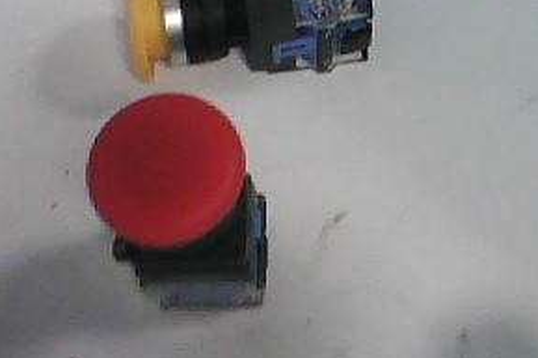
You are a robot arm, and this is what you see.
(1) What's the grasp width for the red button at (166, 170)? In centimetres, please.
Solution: 3.6 cm.
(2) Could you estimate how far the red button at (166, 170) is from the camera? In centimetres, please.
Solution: 20.7 cm.
